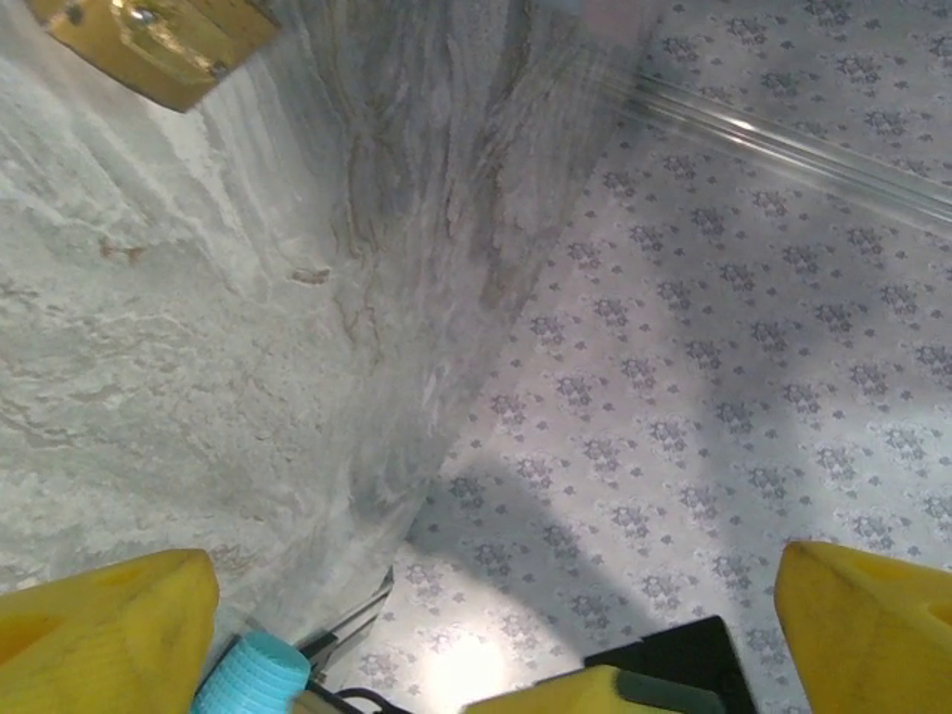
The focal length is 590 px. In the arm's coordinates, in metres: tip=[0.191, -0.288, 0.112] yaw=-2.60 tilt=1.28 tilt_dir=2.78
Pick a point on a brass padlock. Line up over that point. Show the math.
Brass padlock: at (170, 51)
Where the gripper would land: (4, 321)
Offset right in the picture ~ 0.051 m
Offset up in the picture ~ 0.022 m
Picture right, in the arm's axes = (cos(yaw), sin(yaw)) = (cos(-2.60), sin(-2.60)) = (-0.857, -0.516)
Picture up, in the arm's axes = (-sin(yaw), cos(yaw)) = (0.516, -0.857)
Move = offset right * picture right + offset up * picture up = 0.051 * (-0.857, -0.516) + 0.022 * (0.516, -0.857) = (-0.032, -0.045) m
Target = tip + move = (0.191, -0.288) + (-0.032, -0.045) = (0.159, -0.333) m
Length of the move = sqrt((-0.032)**2 + (-0.045)**2) = 0.055 m
Already lined up (within 0.02 m)? 0.055 >= 0.02, so no
